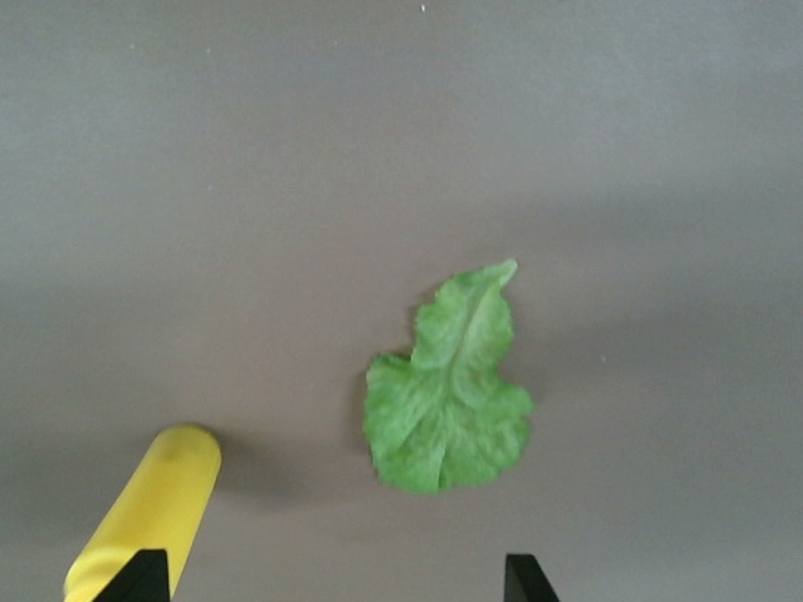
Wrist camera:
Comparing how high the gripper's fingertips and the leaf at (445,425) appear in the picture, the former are lower.
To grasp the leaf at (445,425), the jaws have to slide right.
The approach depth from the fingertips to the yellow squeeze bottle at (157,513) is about 12 cm.
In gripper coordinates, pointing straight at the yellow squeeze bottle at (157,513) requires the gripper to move down.
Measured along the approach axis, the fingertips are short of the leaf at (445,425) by 22 cm.
